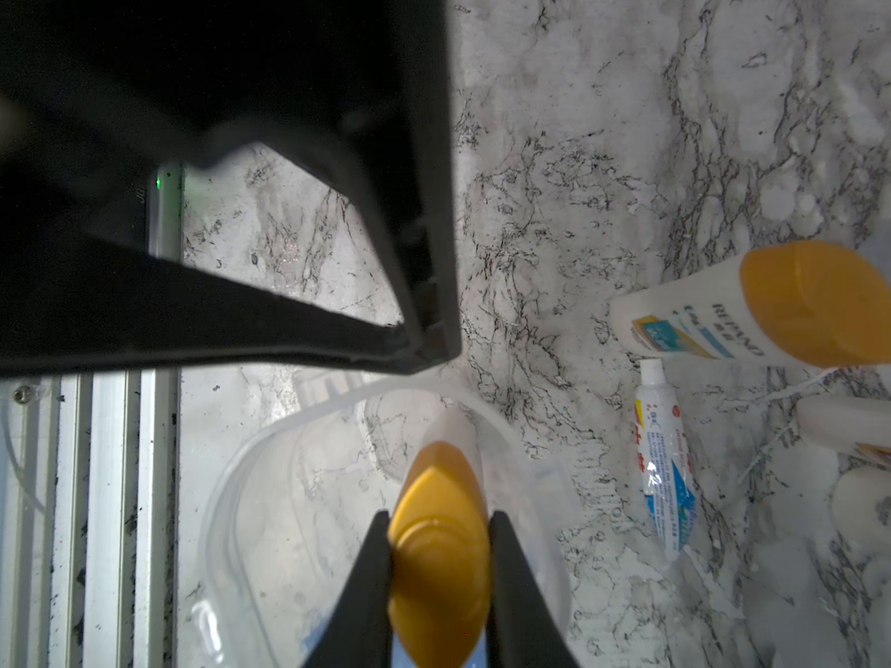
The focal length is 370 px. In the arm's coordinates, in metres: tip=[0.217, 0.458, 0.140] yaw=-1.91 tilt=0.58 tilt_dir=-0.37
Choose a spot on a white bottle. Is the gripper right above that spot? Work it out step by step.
White bottle: pixel (437, 555)
Going straight down, the gripper lands at: (443, 536)
Gap right in the picture ≈ -0.001 m
Gap up in the picture ≈ 0.004 m
Picture right, in the arm's axes = (cos(yaw), sin(yaw)) = (cos(-1.91), sin(-1.91)) = (-0.333, -0.943)
Picture up, in the arm's axes = (-sin(yaw), cos(yaw)) = (0.943, -0.333)
Move = gap right × picture right + gap up × picture up = -0.001 × (-0.333, -0.943) + 0.004 × (0.943, -0.333) = (0.004, 0.000) m
Target = tip + move = (0.217, 0.458) + (0.004, 0.000) = (0.221, 0.458) m
Distance to move = √(0.004² + 0.000²) = 0.004 m
Lined up (within 0.02 m)? 0.004 < 0.02, so yes
